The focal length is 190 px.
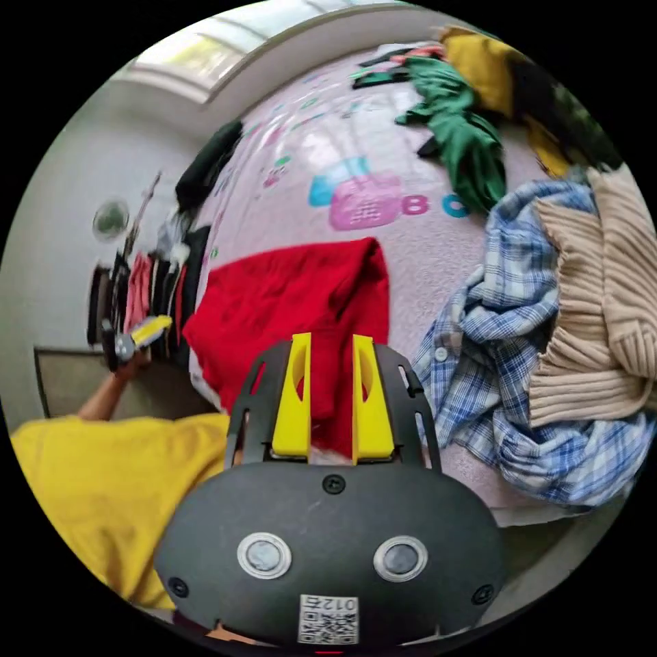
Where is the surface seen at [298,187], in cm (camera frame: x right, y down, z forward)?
(-6.0, -31.4, 33.5)

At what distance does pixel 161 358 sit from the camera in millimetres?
529

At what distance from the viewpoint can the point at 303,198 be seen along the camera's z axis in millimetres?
323

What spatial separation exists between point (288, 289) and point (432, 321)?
210 mm

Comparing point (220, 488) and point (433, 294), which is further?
point (433, 294)

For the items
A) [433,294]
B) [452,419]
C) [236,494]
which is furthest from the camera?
[433,294]

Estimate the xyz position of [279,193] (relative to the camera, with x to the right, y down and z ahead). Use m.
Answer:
(-0.108, -0.330, 0.367)

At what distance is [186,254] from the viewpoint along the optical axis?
565 millimetres

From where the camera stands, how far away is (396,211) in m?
0.225

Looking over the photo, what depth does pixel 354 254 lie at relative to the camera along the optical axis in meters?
0.235

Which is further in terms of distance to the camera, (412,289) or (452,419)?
(412,289)

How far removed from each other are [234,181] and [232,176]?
0.252ft

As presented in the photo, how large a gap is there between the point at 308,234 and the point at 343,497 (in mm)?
346

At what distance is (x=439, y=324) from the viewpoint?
17.4 cm

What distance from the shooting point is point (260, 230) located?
1.261ft

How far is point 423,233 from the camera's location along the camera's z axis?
20.5 cm

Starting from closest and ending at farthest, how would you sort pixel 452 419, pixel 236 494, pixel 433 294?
pixel 236 494, pixel 452 419, pixel 433 294

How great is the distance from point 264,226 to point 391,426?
17.61 inches

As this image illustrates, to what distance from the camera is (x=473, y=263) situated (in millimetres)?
172

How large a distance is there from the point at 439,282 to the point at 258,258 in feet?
1.006

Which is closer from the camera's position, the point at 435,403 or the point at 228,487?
the point at 228,487

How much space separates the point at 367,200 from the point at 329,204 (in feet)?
0.232

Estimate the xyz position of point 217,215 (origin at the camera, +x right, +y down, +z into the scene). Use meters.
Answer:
(-0.392, -0.436, 0.552)
